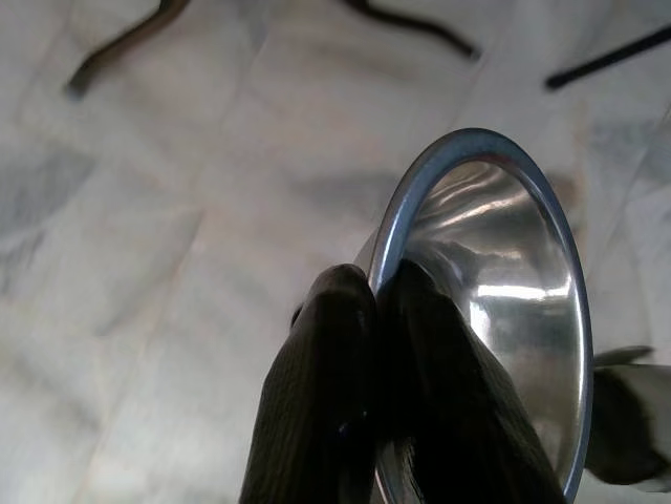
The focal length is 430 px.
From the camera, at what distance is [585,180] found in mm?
775

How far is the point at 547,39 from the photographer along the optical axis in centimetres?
80.0

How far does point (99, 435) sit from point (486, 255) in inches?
26.64

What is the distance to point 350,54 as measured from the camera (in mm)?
780

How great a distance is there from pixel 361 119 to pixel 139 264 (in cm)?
44.2

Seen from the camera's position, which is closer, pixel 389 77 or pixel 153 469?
pixel 153 469

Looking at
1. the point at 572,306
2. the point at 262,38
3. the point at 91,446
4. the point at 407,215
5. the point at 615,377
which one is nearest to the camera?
the point at 407,215

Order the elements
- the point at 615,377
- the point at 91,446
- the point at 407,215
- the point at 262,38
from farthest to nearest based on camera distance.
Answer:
the point at 262,38, the point at 91,446, the point at 615,377, the point at 407,215

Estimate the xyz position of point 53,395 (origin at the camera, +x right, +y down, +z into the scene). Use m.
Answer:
(-0.423, 0.212, 0.622)

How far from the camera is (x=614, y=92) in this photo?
0.80 meters

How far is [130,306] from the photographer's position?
63.8 cm

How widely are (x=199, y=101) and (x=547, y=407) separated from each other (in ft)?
2.26

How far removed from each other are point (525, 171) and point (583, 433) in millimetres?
95

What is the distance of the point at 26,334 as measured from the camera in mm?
626

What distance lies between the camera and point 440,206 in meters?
0.14

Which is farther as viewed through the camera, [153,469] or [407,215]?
[153,469]

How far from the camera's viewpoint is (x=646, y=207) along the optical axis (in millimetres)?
779

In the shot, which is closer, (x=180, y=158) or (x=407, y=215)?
(x=407, y=215)

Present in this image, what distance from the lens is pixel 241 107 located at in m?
0.70

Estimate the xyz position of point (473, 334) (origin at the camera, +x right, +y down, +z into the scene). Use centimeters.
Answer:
(2.2, 1.3, 6.9)

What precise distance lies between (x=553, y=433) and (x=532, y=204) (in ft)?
0.27

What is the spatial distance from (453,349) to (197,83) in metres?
0.75

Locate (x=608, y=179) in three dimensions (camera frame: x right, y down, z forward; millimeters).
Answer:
(500, -136, 778)
